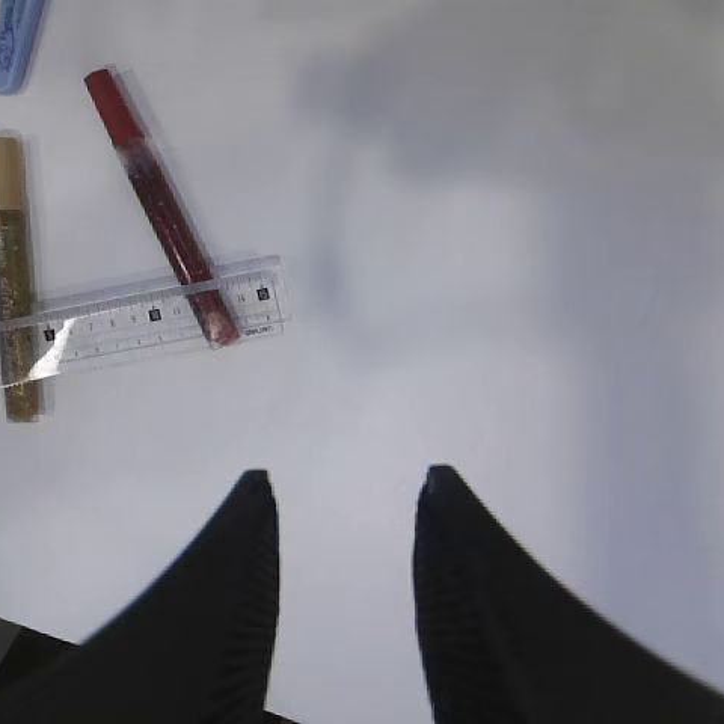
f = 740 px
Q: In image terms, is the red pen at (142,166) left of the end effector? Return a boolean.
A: True
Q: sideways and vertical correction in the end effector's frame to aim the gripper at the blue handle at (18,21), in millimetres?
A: Left by 137mm, then up by 63mm.
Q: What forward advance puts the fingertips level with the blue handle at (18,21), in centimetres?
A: 26.0cm.
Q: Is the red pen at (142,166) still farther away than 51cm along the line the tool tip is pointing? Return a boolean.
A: False
